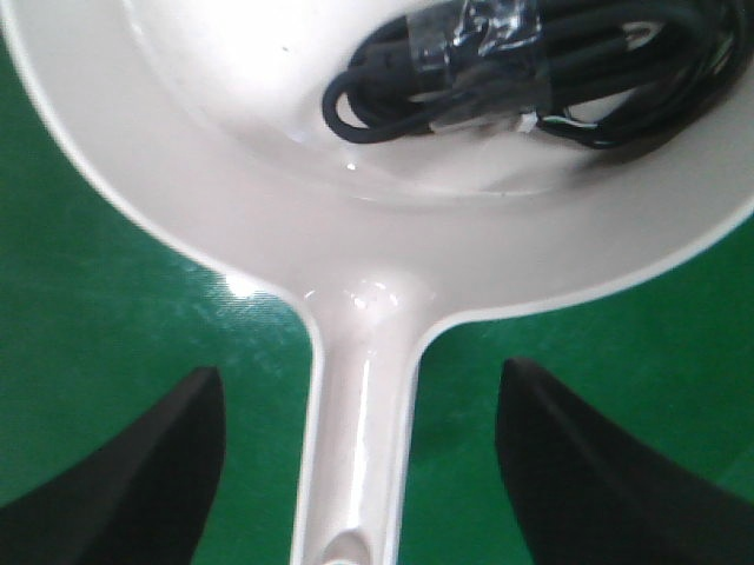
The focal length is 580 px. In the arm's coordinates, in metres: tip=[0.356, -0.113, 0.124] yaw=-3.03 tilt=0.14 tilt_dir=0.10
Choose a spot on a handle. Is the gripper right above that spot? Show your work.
Handle: pixel (370, 323)
Going straight down, the gripper lands at: (381, 303)
Offset right in the image: about -0.003 m
Offset up in the image: about -0.006 m
Image right, in the arm's axes = (cos(yaw), sin(yaw)) = (cos(-3.03), sin(-3.03)) = (-0.994, -0.111)
Image up, in the arm's axes = (-sin(yaw), cos(yaw)) = (0.111, -0.994)
Move = offset right * image right + offset up * image up = -0.003 * (-0.994, -0.111) + (-0.006) * (0.111, -0.994) = (0.002, 0.006) m
Target = tip + move = (0.356, -0.113) + (0.002, 0.006) = (0.358, -0.107) m
Length of the move = sqrt(0.002^2 + 0.006^2) = 0.006 m
Lined up (within 0.02 m)? 0.006 < 0.02, so yes
